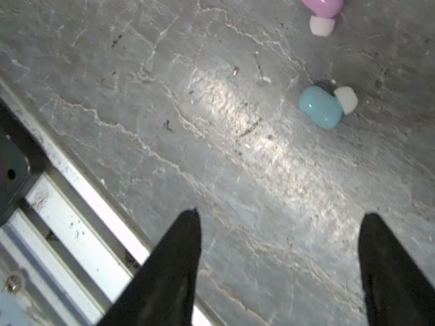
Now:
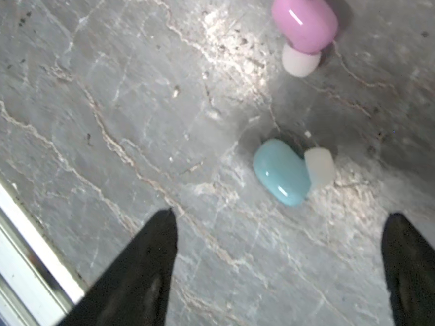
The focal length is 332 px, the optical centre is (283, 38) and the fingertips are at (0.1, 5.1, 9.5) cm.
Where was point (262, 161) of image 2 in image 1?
[306, 100]
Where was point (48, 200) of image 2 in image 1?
[132, 187]
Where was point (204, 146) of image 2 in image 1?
[259, 108]
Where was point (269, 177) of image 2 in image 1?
[312, 109]
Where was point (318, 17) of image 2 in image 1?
out of view
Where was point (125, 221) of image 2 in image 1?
[199, 188]
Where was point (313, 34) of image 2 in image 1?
[329, 3]
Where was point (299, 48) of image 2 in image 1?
[321, 15]
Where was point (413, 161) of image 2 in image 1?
[407, 84]
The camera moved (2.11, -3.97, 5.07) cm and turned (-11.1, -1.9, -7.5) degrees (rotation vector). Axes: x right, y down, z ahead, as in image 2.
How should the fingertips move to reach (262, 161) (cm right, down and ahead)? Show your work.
In image 1: (306, 100)
Lens distortion: small
With the camera's turn undone = (306, 100) rotated by (11.1, 1.9, 7.5) degrees = (313, 38)
Shift in y = 38 - 161 = -123 px
Pixels from centre = 38 - 38 = 0 px
Depth = (focal length × move down - pixels from centre × move ahead) / shift = (332 × (-3.97) - 0 × 5.07) / (-123) = (-1318.04 - 0) / (-123) = -1318.04 / (-123) = 10.7 cm
Right of the camera ≈ -0.7 cm
Down from the camera ≈ 3.7 cm
From the fingertips = (right, down, depth) - fingertips = (-0.7, 3.7, 10.7) - (0.1, 5.1, 9.5) = (-0.8, -1.4, 1.2) cm
Would the fingertips close on that exact spot? no
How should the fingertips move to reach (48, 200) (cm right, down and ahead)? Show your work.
In image 1: (132, 187)
Lens distortion: small
With the camera's turn undone = (132, 187) rotated by (11.1, 1.9, 7.5) degrees = (141, 95)
Shift in y = 95 - 200 = -105 px
Pixels from centre = 95 - 38 = 57 px
Depth = (focal length × move down - pixels from centre × move ahead) / shift = (332 × (-3.97) - 57 × 5.07) / (-105) = (-1318.04 - 288.99) / (-105) = -1607.03 / (-105) = 15.3 cm
Right of the camera ≈ -10.9 cm
Down from the camera ≈ 7.0 cm
From the fingertips = (right, down, depth) - fingertips = (-10.9, 7.0, 15.3) - (0.1, 5.1, 9.5) = (-11.0, 1.9, 5.8) cm
Would the fingertips close on that exact spot? no
